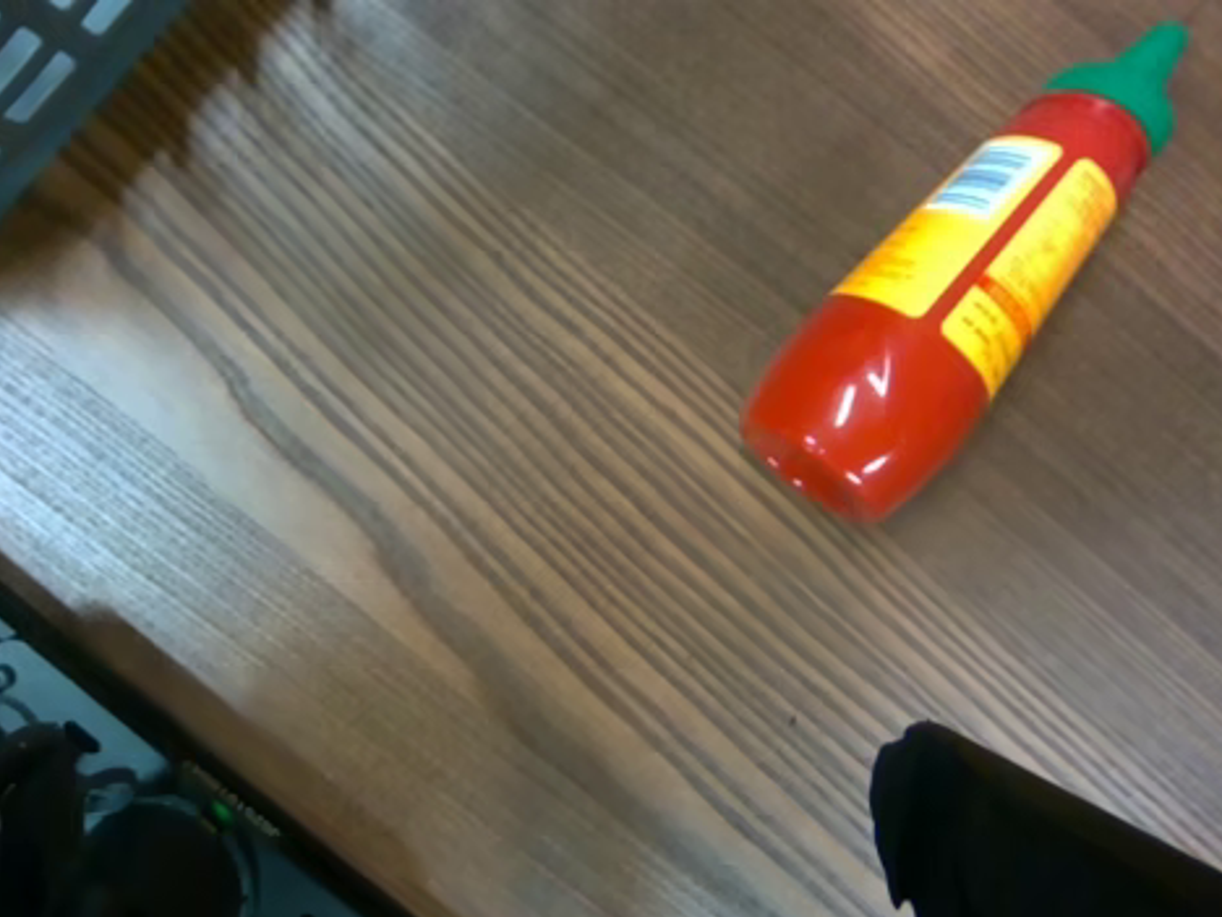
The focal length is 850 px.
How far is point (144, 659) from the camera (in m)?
0.330
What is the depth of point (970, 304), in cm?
24.9
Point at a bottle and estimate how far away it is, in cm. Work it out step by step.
Position in the image: (886, 377)
Edge pixels: (924, 201), (1048, 309)
Size in the image = √((1048 - 924)² + (309 - 201)²) = 164 px
Real size ≈ 5.0 cm
Distance from the camera = focal length × real size / size in the image = 850 × 5.0 / 164 = 25.9 cm
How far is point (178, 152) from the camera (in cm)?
31.0
